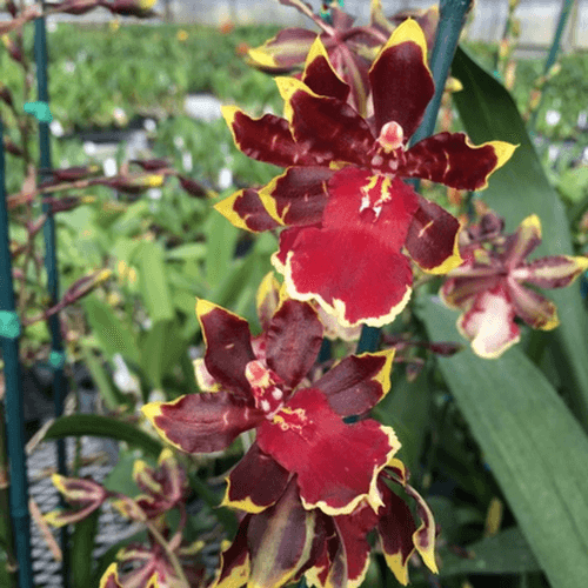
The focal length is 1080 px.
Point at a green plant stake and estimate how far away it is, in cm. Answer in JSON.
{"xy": [48, 262], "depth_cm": 39.9}
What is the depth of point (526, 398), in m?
0.38
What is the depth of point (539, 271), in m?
0.33
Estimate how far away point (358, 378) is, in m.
0.25
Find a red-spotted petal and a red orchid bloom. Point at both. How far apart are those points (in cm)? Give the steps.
Red-spotted petal: pixel (328, 453), depth ~ 23.1 cm
Red orchid bloom: pixel (358, 182), depth ~ 23.0 cm
Gap in the image plane ~ 5.8 cm
Depth gap = 23.1 - 23.0 = 0.1 cm
Straight-line distance = sqrt(gap in the image plane**2 + depth gap**2) = sqrt(5.8**2 + 0.1**2) = 5.8 cm
